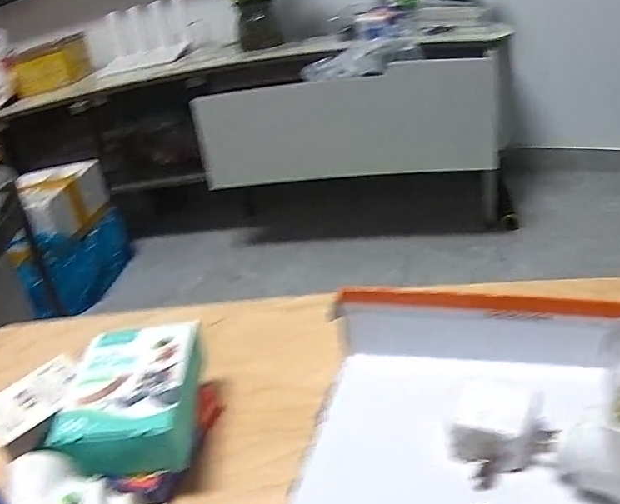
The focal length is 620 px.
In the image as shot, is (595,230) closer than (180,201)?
Yes

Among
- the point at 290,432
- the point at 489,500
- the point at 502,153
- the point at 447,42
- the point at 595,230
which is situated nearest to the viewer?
the point at 489,500

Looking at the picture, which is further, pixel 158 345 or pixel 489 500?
pixel 158 345

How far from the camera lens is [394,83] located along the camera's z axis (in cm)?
119.3

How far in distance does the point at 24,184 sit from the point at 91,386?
4.013 ft

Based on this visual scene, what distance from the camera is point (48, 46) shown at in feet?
5.127

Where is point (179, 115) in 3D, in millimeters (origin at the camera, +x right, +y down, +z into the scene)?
(-314, -340, 1472)

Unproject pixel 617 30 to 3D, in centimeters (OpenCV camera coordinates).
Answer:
(81.2, -64.1, 147.4)

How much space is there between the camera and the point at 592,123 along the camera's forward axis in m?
1.624

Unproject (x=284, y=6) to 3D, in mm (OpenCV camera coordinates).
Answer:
(-72, -681, 1617)

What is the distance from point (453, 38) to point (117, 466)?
1178mm

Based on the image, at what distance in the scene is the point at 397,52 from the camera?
1.239 metres

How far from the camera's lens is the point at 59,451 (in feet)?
0.966

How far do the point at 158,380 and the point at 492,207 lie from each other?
119.7cm

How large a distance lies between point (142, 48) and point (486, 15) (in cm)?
92.6

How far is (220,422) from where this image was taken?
14.39 inches

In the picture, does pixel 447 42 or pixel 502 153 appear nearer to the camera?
pixel 447 42

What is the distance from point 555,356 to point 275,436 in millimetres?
177

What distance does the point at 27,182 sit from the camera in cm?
140.5

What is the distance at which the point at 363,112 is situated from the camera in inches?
48.51

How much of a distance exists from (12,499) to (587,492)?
0.942 ft

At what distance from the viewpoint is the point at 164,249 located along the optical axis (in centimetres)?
156.7

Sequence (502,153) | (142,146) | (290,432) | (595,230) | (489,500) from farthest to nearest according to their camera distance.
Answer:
(502,153), (142,146), (595,230), (290,432), (489,500)
